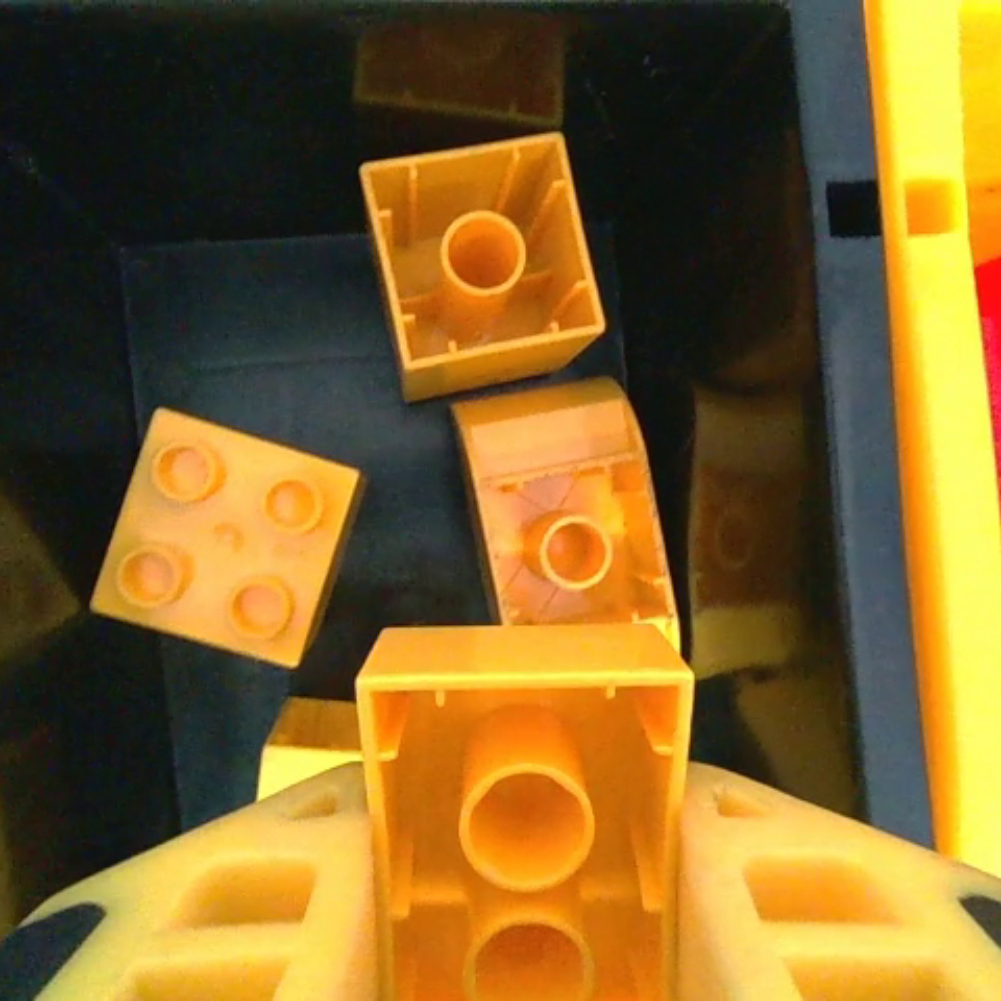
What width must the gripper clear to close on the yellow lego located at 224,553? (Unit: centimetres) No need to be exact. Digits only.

3

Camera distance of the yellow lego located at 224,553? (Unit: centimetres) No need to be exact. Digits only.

12

